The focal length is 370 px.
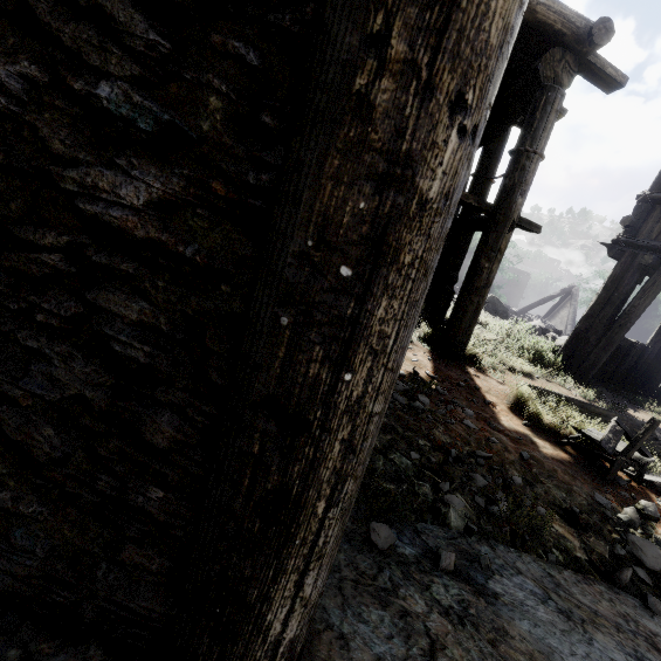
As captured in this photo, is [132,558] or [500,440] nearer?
[132,558]

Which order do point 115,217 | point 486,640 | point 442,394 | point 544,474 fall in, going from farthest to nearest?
point 442,394
point 544,474
point 486,640
point 115,217

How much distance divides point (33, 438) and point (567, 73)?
739cm

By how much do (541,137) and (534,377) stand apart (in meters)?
4.11

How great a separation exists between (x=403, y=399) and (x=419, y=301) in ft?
9.76

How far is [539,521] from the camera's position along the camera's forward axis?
9.62 feet

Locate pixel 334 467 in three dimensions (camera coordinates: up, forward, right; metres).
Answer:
(-0.41, 1.12, 0.01)

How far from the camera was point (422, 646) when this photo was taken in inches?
69.6

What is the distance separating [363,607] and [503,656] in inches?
27.7

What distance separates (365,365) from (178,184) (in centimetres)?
76

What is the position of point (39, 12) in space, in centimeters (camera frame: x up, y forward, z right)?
(90, 102, -82)

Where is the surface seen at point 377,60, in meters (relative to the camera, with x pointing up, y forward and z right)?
(0.64, 0.88, 0.11)

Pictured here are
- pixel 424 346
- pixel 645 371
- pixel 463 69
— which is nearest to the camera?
pixel 463 69

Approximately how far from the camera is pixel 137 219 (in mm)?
1103

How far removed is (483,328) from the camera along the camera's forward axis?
11000mm

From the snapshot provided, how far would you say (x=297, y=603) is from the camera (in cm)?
125

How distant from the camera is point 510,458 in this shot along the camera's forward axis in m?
3.63

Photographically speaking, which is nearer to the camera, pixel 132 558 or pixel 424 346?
pixel 132 558

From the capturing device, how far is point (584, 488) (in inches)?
141

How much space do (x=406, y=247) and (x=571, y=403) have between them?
527 centimetres

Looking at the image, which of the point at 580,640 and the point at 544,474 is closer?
the point at 580,640

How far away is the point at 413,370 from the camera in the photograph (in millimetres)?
4871

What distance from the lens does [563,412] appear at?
4879mm
